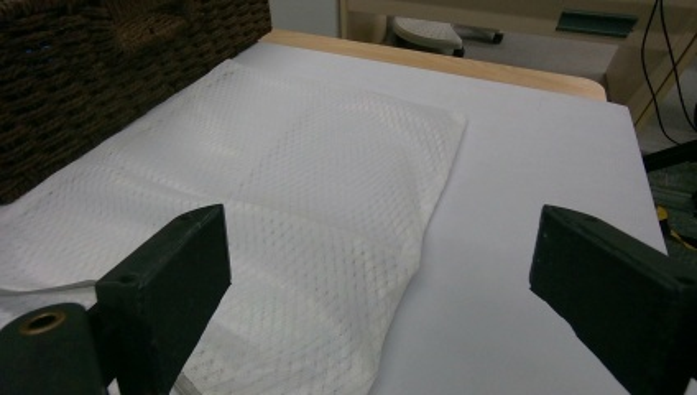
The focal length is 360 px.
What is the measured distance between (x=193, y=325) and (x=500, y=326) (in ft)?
0.558

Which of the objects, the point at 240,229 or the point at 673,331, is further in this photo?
the point at 240,229

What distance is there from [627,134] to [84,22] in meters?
0.462

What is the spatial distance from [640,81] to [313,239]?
150.0 cm

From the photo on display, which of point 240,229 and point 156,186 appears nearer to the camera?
point 240,229

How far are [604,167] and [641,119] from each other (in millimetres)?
1260

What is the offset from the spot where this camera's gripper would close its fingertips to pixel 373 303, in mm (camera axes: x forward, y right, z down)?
(85, 6, 52)

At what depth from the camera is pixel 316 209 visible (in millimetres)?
254

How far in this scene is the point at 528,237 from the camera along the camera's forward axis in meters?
0.237

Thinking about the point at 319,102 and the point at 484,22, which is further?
the point at 484,22

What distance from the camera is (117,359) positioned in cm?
6.4

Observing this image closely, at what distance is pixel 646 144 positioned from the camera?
122.6 centimetres

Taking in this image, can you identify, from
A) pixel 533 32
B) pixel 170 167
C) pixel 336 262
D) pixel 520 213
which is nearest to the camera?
pixel 336 262

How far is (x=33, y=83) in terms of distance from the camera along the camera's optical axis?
260mm

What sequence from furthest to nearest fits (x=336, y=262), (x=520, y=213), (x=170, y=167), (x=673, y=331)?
(x=170, y=167) → (x=520, y=213) → (x=336, y=262) → (x=673, y=331)

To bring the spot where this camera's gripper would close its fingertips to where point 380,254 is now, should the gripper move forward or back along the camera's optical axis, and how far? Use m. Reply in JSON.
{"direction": "forward", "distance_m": 0.104}

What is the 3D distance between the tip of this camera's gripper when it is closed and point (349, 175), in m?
0.170

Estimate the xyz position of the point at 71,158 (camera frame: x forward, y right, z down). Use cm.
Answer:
(29.5, -23.0, -3.2)

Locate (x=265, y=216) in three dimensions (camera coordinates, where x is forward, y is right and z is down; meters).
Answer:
(0.238, -0.055, 0.013)

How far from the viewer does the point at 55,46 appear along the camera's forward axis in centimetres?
26.4

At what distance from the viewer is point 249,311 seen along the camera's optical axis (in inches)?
7.90

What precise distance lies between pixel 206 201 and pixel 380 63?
0.873ft

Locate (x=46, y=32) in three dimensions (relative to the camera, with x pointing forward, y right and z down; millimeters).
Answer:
(256, -217, -119)

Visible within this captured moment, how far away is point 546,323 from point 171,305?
0.196 m

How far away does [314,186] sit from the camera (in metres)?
0.272

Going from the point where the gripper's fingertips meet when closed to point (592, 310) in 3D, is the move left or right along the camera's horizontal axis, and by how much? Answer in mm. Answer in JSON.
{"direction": "right", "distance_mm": 45}

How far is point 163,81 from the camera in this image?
356 mm
